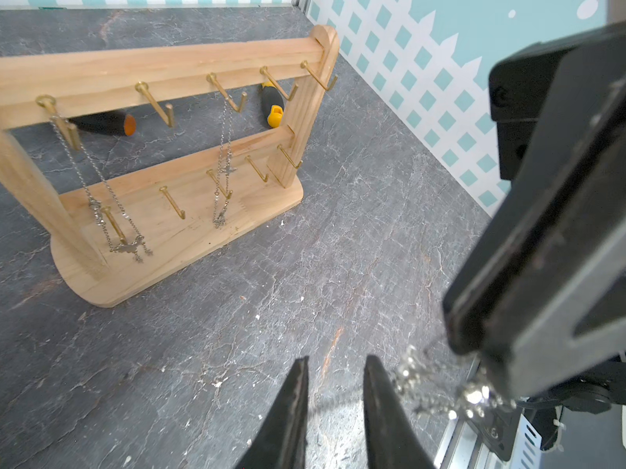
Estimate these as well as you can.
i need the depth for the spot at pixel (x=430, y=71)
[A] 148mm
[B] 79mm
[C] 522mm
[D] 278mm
C
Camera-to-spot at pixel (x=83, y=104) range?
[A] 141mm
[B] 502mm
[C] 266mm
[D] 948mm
A
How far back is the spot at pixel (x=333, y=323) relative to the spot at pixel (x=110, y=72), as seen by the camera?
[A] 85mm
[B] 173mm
B
